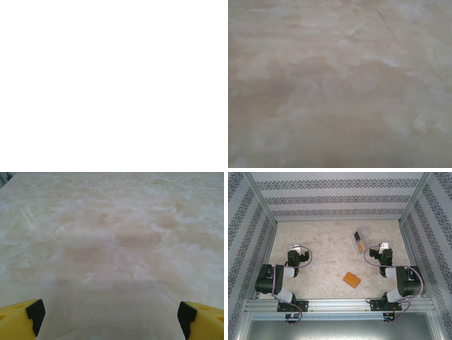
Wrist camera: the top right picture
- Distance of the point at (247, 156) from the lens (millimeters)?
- That's 189mm.
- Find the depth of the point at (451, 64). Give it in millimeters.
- The camera is 265mm from the point at (451, 64).
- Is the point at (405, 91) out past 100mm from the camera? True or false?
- true
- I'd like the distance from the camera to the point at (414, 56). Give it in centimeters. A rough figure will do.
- About 27cm from the camera.
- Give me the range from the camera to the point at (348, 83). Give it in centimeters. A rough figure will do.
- 24cm or so.
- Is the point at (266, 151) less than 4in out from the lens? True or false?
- false
